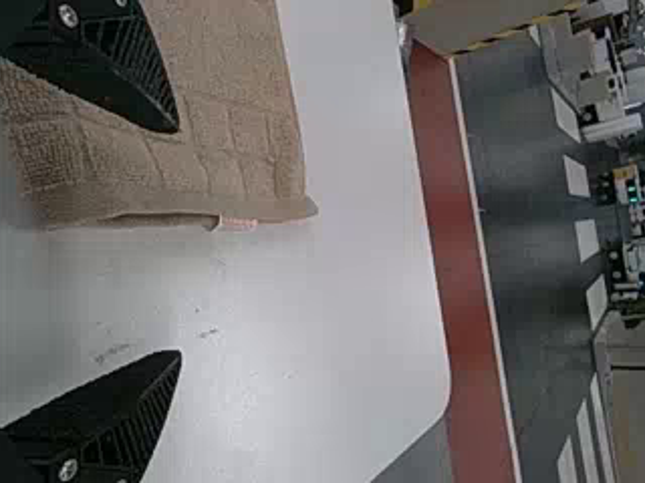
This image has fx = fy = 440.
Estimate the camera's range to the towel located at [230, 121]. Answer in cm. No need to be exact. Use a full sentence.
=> The towel located at [230, 121] appears at a camera distance of 26 centimeters.
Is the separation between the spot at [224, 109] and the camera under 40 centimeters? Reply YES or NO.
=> YES
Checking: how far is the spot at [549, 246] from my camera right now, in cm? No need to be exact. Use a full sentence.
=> Looking through the camera, the spot at [549, 246] is about 437 centimeters away.
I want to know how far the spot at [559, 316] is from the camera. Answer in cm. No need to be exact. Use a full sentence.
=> From where the picture was taken, the spot at [559, 316] is about 428 centimeters away.
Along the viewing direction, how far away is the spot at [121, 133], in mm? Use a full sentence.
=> From where the picture was taken, the spot at [121, 133] is about 217 millimeters away.
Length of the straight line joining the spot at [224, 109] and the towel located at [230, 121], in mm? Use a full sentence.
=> Measured point to point, the spot at [224, 109] and the towel located at [230, 121] are 8 millimeters apart.
